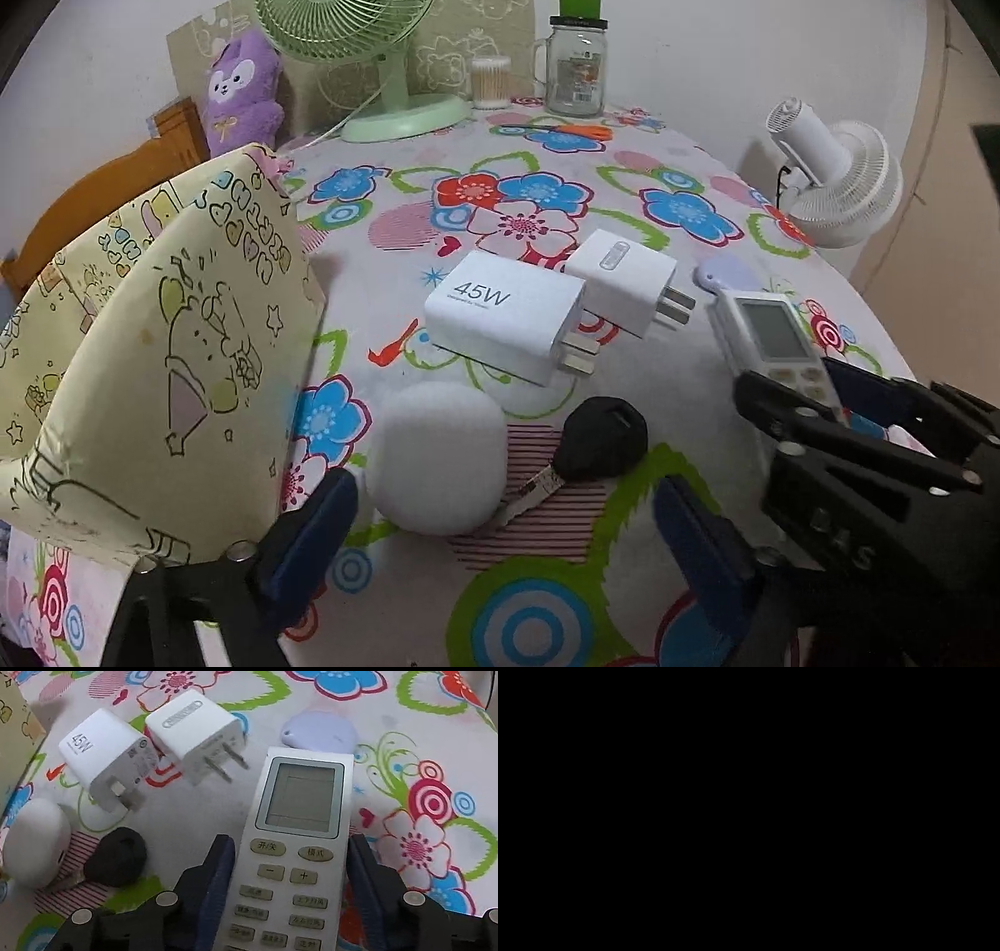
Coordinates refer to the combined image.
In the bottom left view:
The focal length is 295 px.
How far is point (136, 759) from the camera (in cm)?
14.8
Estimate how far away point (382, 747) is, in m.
0.174
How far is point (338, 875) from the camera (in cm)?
10.4
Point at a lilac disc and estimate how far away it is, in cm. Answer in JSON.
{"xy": [319, 732], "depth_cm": 17.1}
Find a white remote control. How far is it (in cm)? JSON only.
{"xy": [293, 861], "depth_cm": 10.9}
